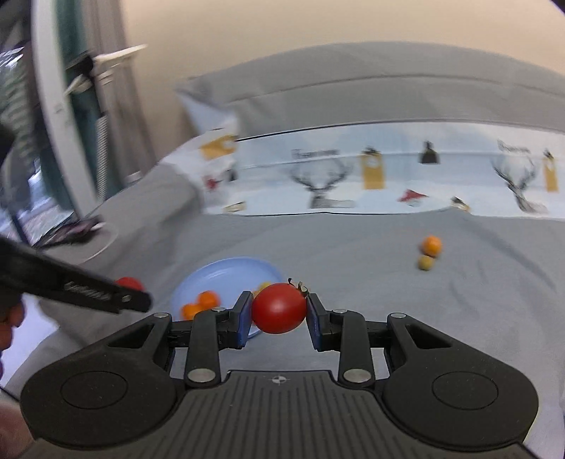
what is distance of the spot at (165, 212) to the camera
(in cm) 55.2
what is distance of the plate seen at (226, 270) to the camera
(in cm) 49.6
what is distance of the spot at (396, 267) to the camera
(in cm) 44.4
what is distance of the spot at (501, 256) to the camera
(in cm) 38.4
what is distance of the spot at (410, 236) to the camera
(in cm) 50.6
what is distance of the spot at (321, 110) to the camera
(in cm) 66.3
